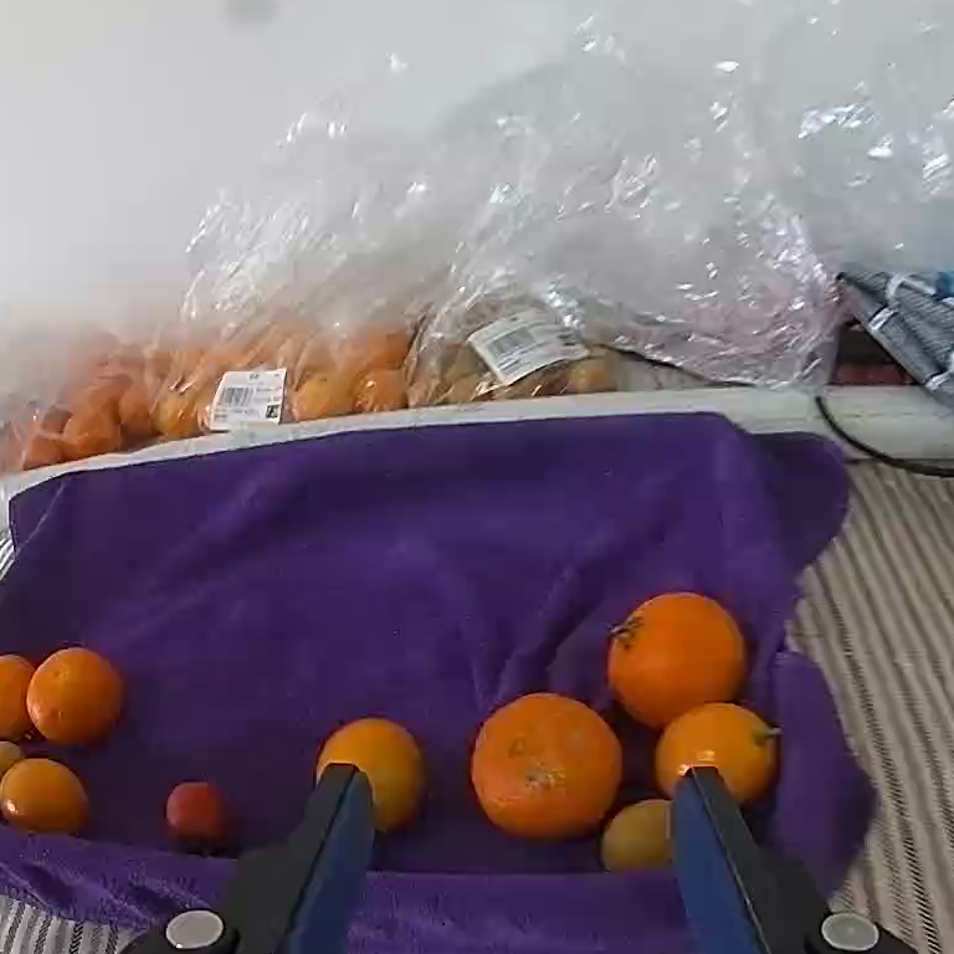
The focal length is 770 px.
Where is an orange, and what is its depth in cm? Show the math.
Pixel: (543, 757)
Edge pixels: (471, 765), (621, 765)
Apparent span = 621 - 471 = 150 px
Real span: about 4.1 cm
Depth = focal length * real span / apparent span = 770 * 4.1 / 150 = 21.0 cm
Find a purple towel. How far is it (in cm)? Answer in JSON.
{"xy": [426, 578], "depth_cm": 29.9}
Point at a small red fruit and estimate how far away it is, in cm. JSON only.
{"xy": [198, 819], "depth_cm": 21.9}
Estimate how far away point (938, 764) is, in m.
0.217
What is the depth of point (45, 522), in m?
0.328
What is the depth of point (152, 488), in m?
0.343
